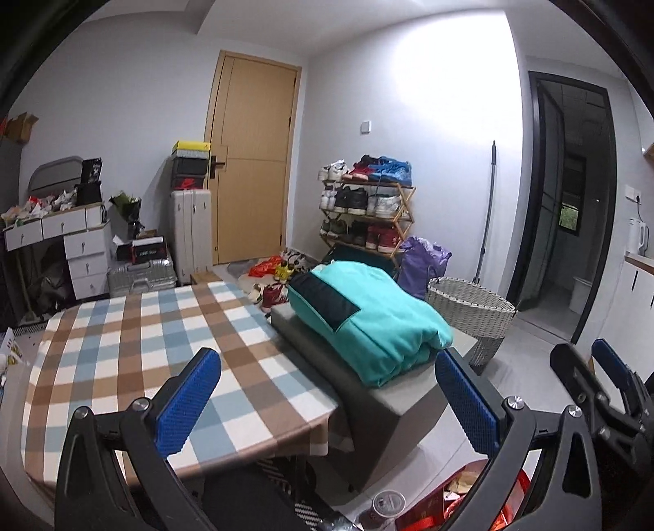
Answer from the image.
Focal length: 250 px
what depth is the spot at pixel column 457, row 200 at about 1.123 meters
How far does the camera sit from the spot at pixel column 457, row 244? about 1.177 meters
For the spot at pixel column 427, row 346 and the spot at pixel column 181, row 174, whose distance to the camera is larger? the spot at pixel column 181, row 174
